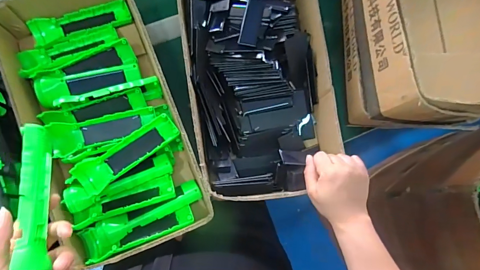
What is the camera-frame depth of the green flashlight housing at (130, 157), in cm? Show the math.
Edges: (80, 184), (172, 121)
Actual span parallel to the image plane ≈ 17.2 cm
Span in the image = sqrt((172 - 80)^2 + (184 - 121)^2) = 112 px
Focal length ≈ 300 px
Depth = focal length * actual span / span in the image = 300 * 17.2 / 112 = 46.1 cm
